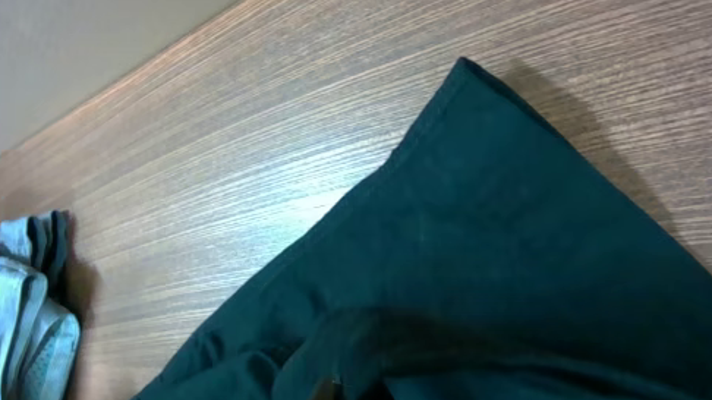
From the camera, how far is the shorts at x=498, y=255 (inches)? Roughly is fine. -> About 9 in
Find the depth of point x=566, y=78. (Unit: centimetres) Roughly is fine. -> About 23 cm
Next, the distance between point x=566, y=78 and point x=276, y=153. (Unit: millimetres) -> About 190 mm
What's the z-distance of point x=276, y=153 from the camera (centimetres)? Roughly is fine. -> About 34 cm
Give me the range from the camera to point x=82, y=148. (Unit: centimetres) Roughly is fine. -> About 52 cm
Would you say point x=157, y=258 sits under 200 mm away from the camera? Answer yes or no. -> No
